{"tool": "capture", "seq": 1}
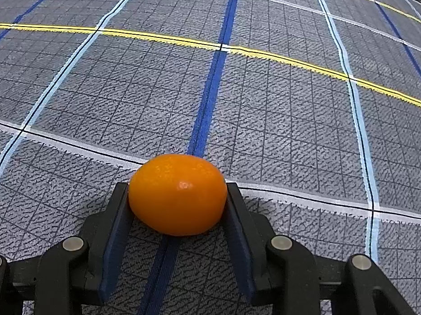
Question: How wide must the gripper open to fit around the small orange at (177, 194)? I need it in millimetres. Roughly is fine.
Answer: Approximately 38 millimetres

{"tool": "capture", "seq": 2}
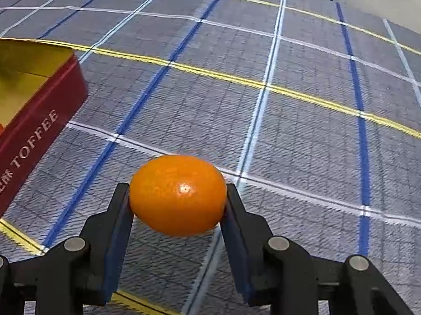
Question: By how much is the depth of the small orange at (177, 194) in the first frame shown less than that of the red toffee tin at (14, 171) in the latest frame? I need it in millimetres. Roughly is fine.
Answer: 89 millimetres

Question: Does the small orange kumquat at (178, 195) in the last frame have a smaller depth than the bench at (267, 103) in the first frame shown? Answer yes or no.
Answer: Yes

